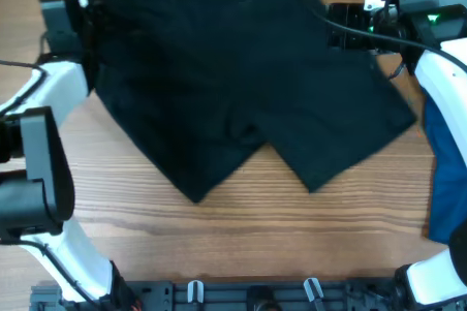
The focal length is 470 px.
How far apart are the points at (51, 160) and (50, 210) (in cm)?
5.2
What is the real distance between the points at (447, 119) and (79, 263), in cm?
47.4
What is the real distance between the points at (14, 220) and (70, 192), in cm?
6.3
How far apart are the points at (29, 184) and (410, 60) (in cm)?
44.4
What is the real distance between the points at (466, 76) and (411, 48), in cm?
7.7
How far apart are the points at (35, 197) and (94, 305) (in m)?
0.26
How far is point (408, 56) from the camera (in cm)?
55.7
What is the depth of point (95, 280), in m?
0.64
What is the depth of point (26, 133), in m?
0.48
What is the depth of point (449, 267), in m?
0.56
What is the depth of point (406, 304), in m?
0.71
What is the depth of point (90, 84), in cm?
70.8
